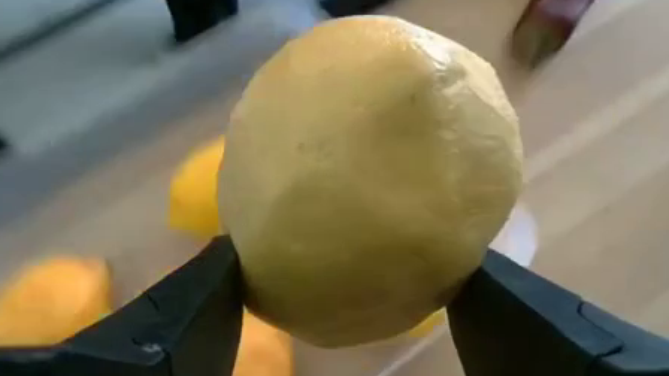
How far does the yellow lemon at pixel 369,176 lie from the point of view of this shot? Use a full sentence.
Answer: The yellow lemon at pixel 369,176 sits 7.5 centimetres from the camera.
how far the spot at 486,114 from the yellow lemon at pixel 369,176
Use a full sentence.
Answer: The spot at 486,114 and the yellow lemon at pixel 369,176 sit about 2.2 centimetres from each other.
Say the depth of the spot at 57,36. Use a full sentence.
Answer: By my estimate, the spot at 57,36 is 149.1 centimetres from the camera.
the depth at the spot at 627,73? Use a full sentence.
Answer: The spot at 627,73 has a depth from the camera of 31.6 centimetres.
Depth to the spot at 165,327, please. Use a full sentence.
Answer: Seen from the camera, the spot at 165,327 lies at a depth of 6.6 centimetres.
